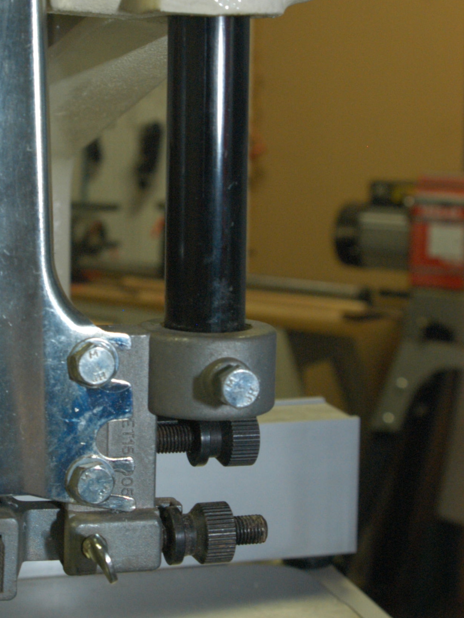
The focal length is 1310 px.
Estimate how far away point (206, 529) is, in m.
0.361
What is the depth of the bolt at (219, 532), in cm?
37.0
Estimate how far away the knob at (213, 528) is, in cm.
37.0
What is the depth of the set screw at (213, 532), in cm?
37.0
